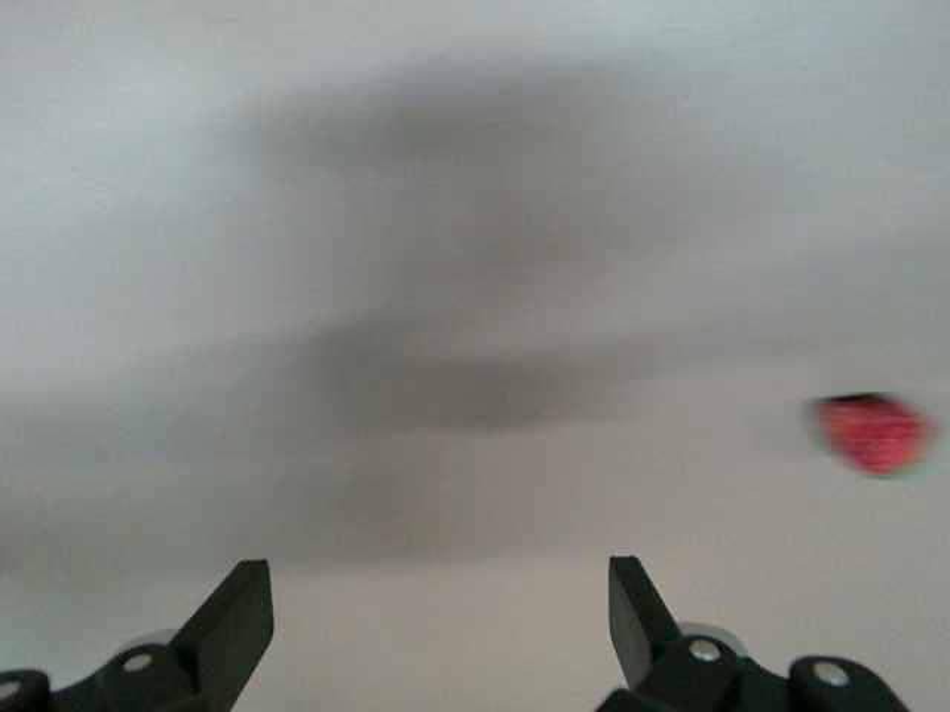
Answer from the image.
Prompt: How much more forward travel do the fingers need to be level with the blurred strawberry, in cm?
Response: In the gripper's forward direction, the gap from the tips to the blurred strawberry measures 6.2 centimetres.

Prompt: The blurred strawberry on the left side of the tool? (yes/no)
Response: no

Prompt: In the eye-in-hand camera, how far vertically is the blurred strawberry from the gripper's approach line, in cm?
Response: In the gripper's frame, the blurred strawberry sits relative to its pointing line, up or down, at 2.3 centimetres up.

